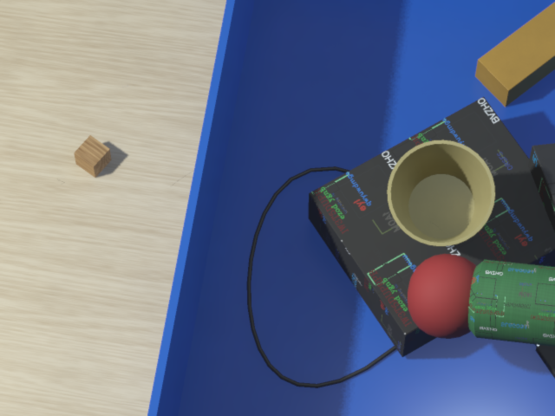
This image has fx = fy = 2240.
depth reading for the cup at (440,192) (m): 1.98
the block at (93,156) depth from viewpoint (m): 2.05
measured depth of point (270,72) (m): 2.11
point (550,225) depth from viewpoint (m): 1.98
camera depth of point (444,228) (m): 1.97
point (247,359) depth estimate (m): 1.99
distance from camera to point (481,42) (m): 2.13
